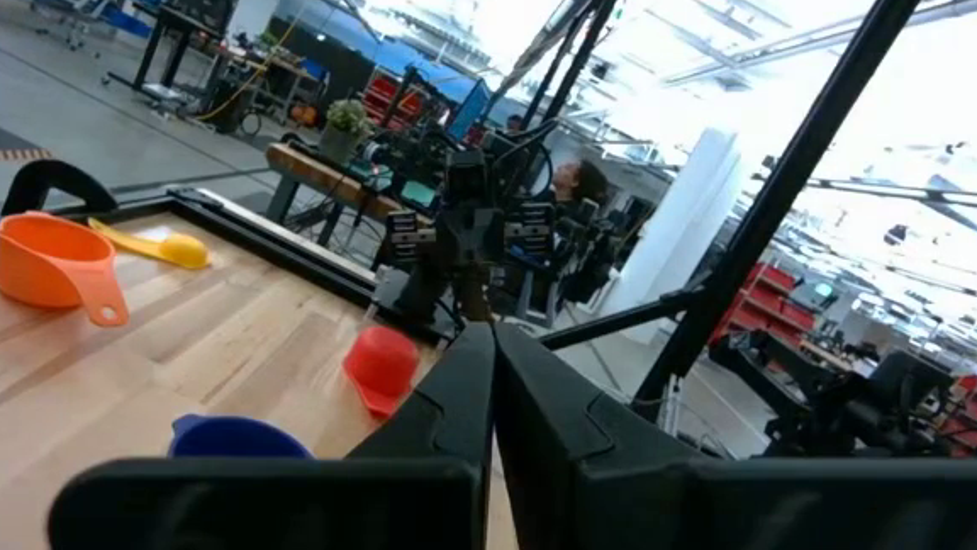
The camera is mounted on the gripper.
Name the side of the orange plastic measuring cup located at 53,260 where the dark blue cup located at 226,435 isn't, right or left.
left

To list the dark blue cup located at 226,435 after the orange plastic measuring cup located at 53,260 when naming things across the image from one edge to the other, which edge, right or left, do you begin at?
left

